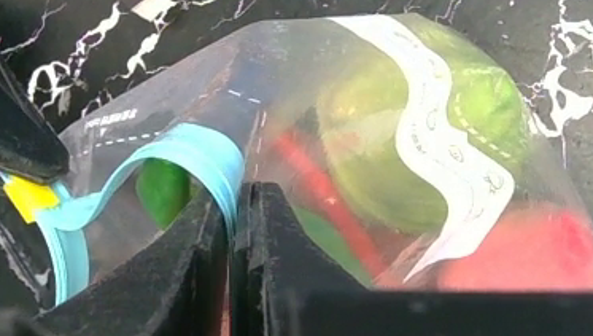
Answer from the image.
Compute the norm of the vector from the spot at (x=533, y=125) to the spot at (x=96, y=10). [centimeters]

approx. 27.8 cm

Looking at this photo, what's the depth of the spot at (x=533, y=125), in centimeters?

approx. 35.5 cm

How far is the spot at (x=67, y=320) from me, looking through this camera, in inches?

approx. 3.1 in

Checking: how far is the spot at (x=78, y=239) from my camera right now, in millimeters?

approx. 194 mm

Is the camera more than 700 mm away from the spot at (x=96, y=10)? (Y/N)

N

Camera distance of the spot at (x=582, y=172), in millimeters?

approx. 350 mm

